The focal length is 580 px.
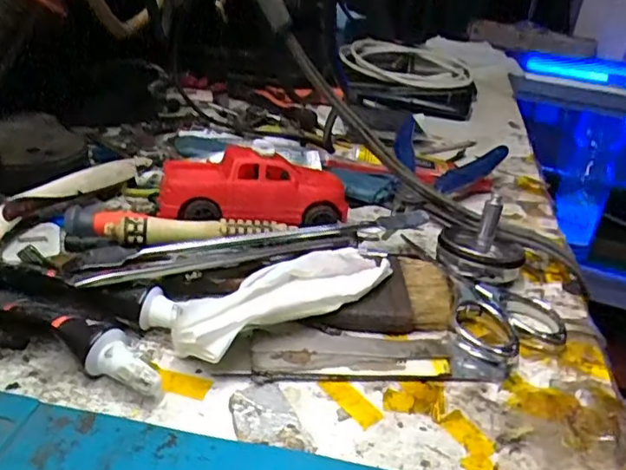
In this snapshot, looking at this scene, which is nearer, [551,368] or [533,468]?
[533,468]

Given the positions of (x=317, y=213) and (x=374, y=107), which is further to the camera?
(x=374, y=107)

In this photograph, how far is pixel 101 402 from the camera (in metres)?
0.194

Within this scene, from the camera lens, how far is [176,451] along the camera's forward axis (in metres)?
0.176

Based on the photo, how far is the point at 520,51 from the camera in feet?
3.243

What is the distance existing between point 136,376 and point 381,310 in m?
0.099

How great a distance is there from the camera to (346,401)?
0.202 meters

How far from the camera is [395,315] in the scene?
0.236 meters

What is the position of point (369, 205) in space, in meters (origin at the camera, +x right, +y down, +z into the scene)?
(0.034, -0.017, 0.346)

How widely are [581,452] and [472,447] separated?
0.035 m

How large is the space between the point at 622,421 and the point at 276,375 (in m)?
0.120

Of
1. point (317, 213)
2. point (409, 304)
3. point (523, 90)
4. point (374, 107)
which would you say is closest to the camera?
point (409, 304)

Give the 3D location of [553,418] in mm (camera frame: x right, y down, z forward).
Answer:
(82, 63, 199)

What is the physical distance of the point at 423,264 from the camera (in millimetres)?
266

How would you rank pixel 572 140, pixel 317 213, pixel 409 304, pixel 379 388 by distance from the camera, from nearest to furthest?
pixel 379 388
pixel 409 304
pixel 317 213
pixel 572 140

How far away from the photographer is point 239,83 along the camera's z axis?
57.1 cm

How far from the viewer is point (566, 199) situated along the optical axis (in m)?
1.091

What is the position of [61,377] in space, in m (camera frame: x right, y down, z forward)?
(-0.087, 0.050, 0.203)

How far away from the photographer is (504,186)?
1.293ft

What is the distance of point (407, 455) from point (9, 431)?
12.3cm

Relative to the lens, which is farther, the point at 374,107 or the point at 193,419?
the point at 374,107

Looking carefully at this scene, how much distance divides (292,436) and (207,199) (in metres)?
0.131

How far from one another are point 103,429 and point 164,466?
0.025 meters
